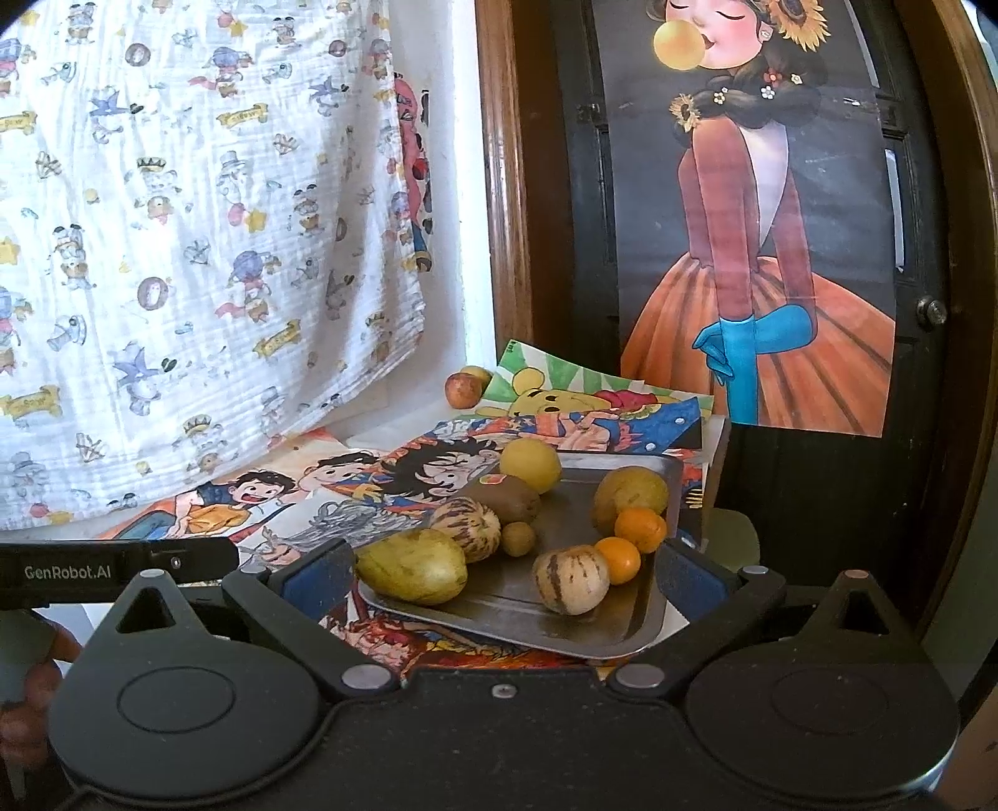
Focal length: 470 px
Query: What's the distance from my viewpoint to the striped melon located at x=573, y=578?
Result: Looking through the camera, the striped melon located at x=573, y=578 is about 259 mm away.
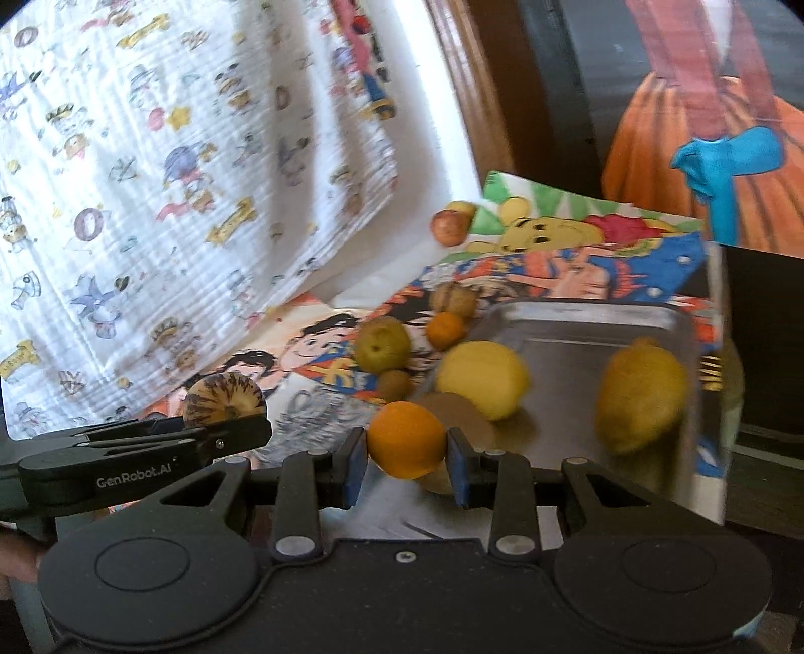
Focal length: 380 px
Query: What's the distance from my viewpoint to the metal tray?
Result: Looking through the camera, the metal tray is about 303 mm away.
